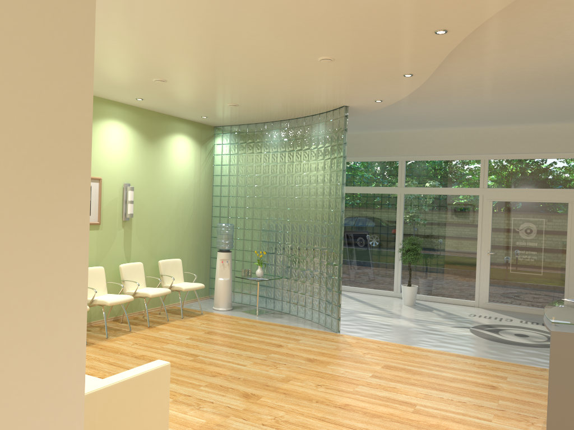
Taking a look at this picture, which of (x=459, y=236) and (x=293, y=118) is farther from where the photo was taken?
(x=459, y=236)

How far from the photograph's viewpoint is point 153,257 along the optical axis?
8346 millimetres

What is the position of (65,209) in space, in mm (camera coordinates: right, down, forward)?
(-969, -23, 2177)

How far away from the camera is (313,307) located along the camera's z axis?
801 centimetres

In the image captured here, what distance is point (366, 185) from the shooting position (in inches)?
430

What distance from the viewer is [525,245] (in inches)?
369

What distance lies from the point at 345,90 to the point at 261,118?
2574mm

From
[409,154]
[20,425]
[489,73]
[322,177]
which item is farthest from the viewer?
[409,154]

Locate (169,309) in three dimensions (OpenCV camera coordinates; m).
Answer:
(-2.03, 1.63, 8.58)

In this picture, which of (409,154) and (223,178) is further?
(409,154)

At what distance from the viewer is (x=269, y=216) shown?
8.87 metres

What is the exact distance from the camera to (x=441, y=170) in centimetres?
1014

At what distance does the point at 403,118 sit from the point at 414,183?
193cm

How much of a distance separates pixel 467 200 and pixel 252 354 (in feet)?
19.2

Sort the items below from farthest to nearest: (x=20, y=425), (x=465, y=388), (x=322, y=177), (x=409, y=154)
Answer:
(x=409, y=154), (x=322, y=177), (x=465, y=388), (x=20, y=425)

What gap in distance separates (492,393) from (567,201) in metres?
5.36

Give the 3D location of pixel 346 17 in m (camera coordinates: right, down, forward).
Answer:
(0.47, -1.56, 3.93)

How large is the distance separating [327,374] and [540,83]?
443 cm

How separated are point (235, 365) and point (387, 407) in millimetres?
1853

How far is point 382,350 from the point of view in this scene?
21.3ft

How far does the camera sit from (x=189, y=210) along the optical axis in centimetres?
909

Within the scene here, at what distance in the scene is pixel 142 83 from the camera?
20.8 ft

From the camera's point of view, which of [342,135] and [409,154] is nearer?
[342,135]
